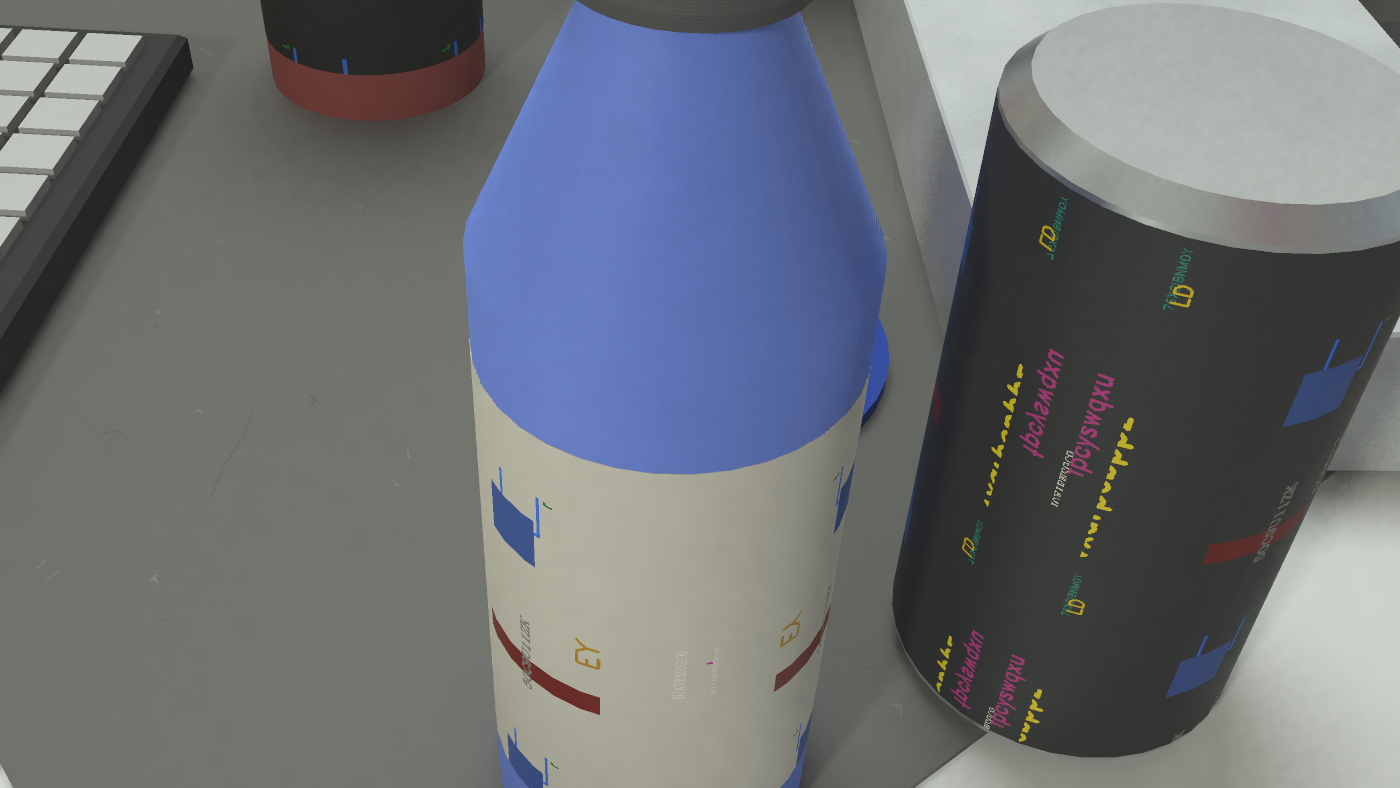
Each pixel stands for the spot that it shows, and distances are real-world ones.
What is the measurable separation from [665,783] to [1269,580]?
108mm

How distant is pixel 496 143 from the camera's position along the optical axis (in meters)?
0.416

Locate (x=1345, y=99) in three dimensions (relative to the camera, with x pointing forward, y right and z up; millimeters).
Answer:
(207, 94, 43)

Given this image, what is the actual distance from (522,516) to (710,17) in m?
0.075

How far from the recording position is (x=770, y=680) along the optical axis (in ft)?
0.697

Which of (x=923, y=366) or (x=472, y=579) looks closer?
(x=472, y=579)

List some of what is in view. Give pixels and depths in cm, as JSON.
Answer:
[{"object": "can", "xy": [1145, 366], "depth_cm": 20.1}]

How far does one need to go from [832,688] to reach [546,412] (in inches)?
4.74

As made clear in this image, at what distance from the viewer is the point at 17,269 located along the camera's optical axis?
0.337m

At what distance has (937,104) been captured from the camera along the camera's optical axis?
366 millimetres

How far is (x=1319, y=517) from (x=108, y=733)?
0.255 m

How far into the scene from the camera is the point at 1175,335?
0.197 metres

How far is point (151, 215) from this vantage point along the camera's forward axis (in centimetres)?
38.0

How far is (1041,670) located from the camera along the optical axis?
24.7 cm

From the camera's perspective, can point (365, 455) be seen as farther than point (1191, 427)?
Yes

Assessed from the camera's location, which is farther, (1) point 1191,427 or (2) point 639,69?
(1) point 1191,427

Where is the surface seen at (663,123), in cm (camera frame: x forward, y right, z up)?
(15.8, -0.4, 3.0)

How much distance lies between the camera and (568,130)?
0.163 meters
